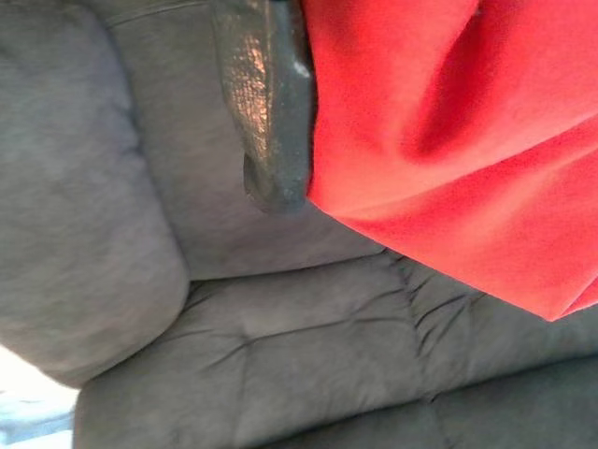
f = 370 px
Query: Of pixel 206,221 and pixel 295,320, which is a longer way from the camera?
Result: Pixel 295,320.
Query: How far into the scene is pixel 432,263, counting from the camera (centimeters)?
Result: Roughly 9.3 cm.
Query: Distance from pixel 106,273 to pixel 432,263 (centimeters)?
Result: Roughly 46.6 cm.
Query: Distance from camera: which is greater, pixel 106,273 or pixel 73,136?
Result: Pixel 106,273.
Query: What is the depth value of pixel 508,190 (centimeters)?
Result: Roughly 7.7 cm.
